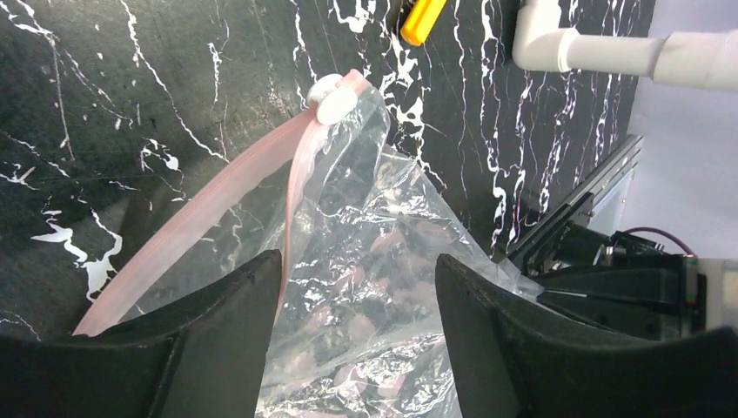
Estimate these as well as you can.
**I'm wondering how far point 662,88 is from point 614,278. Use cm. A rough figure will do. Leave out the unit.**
53

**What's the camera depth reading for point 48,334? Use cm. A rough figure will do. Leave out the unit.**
17

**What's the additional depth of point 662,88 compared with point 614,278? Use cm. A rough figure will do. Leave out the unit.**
34

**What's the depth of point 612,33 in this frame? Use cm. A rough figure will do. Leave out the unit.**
47

